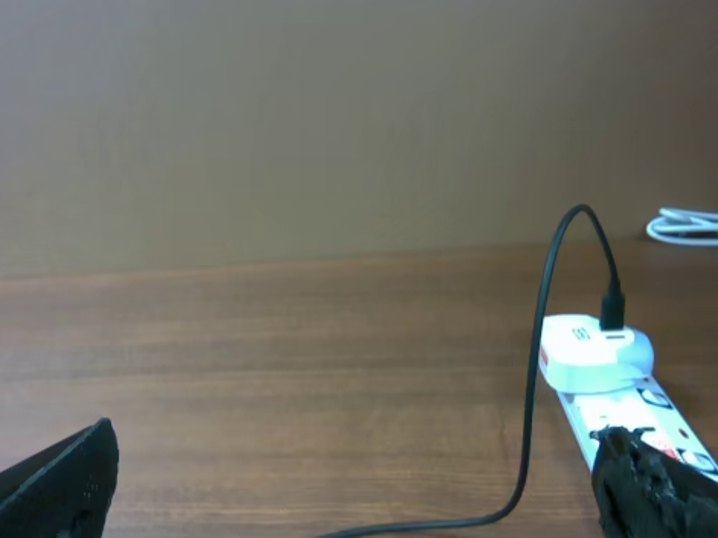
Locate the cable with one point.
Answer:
(528, 430)

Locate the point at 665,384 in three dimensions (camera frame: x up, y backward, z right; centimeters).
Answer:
(-8.7, -36.8, 22.9)

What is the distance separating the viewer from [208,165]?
1.942ft

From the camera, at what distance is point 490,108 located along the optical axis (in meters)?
0.550

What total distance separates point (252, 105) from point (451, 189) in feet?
0.824

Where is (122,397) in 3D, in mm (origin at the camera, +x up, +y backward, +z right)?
(-108, -415, -200)

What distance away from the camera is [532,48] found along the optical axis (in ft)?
1.710

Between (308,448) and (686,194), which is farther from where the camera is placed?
(686,194)

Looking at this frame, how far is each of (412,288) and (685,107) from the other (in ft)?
1.182

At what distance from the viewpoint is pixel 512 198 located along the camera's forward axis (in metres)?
0.595

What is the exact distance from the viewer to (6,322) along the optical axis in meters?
0.561

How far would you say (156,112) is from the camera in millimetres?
567

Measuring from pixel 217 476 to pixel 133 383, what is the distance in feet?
0.495

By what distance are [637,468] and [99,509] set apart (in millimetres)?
94

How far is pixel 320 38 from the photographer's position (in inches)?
20.69

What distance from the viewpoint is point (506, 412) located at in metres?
0.358

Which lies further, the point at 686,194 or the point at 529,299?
the point at 686,194

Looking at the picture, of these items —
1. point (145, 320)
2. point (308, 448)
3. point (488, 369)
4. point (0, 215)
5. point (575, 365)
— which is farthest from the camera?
point (0, 215)
